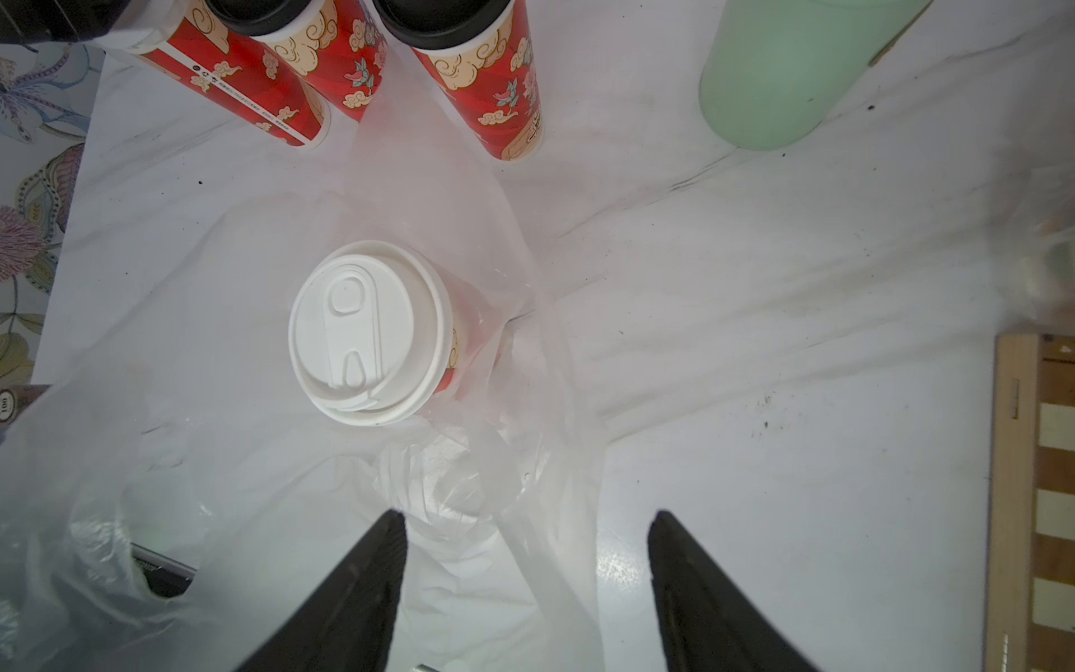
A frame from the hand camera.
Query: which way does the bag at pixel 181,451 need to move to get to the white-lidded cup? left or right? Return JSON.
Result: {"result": "right"}
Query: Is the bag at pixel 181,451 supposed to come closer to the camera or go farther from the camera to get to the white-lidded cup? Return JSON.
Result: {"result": "closer"}
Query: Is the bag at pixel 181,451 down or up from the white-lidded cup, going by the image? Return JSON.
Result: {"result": "down"}
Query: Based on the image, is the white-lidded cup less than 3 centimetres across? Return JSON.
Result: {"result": false}
